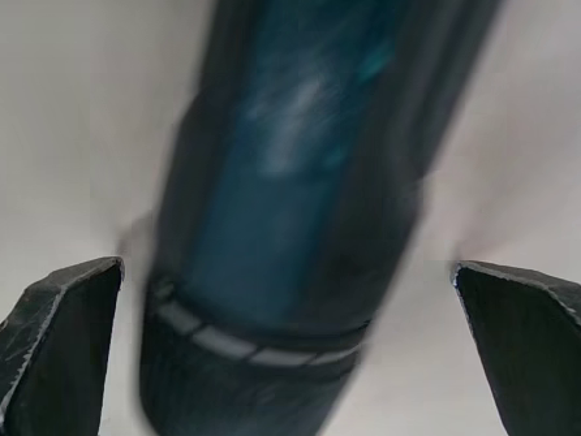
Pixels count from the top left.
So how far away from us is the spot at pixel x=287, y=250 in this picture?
7 cm.
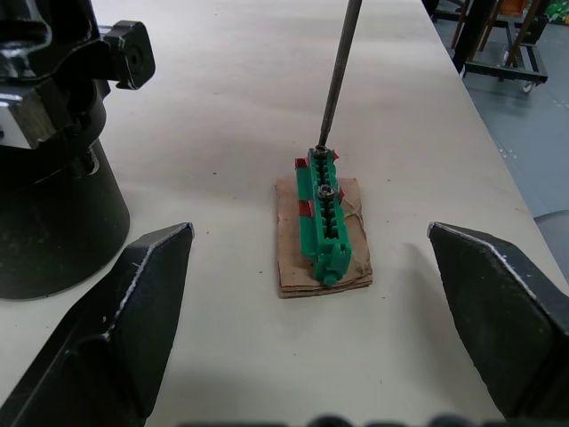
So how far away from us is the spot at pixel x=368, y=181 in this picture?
13 cm.
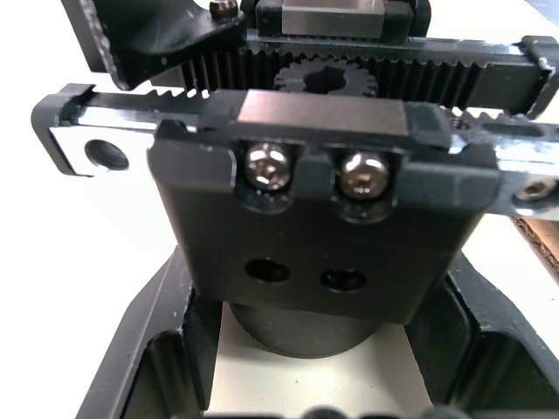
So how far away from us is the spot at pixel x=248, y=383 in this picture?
8 cm.
